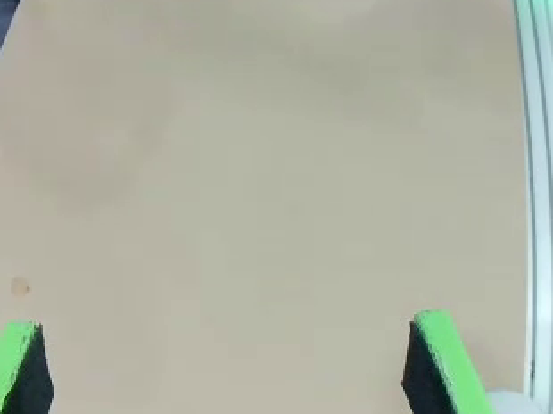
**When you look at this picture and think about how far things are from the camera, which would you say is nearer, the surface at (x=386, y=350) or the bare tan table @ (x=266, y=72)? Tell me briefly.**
That's the surface at (x=386, y=350).

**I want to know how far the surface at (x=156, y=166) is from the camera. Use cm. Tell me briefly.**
63.8 cm or so.

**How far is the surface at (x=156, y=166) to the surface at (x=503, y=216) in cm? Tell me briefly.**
About 36.6 cm, straight-line.

